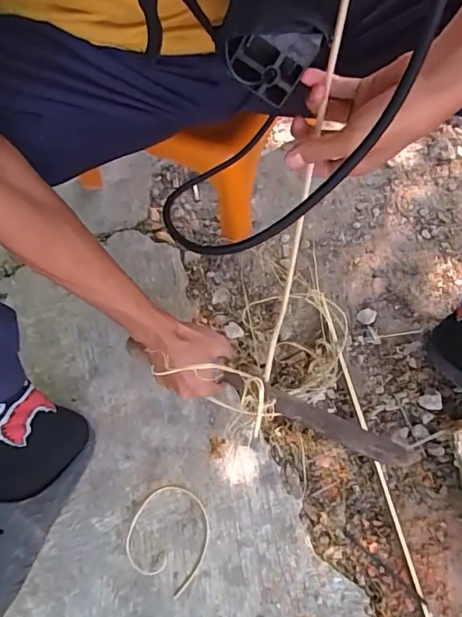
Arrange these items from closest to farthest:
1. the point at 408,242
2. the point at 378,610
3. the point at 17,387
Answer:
the point at 17,387
the point at 378,610
the point at 408,242

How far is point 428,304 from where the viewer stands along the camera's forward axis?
78.6 centimetres

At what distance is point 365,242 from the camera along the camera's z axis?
0.838 m

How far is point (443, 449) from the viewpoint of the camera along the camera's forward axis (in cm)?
70.7

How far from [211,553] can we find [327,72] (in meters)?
0.599

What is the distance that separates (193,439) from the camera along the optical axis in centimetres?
71.7

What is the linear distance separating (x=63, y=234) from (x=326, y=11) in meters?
0.298

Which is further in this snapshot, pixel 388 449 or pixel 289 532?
pixel 289 532

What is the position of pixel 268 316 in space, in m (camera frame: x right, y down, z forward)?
(0.062, 0.013, 0.799)

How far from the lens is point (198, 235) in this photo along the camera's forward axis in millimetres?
857

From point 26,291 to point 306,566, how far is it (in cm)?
59.4

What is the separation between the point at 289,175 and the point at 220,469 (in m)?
0.525

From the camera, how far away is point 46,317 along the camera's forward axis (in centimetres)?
79.1

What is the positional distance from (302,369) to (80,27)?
0.539 metres

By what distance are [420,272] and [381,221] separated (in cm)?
11.9

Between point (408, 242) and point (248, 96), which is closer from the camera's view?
point (248, 96)

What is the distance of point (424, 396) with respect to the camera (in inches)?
28.41

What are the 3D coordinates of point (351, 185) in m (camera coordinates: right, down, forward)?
(0.218, -0.223, 0.885)

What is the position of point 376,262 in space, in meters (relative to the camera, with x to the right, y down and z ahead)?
(0.241, -0.076, 0.813)

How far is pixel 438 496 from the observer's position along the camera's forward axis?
699 millimetres

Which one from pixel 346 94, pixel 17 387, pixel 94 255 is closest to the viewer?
pixel 346 94

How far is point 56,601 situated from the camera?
65.3 centimetres

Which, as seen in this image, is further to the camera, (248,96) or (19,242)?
(248,96)
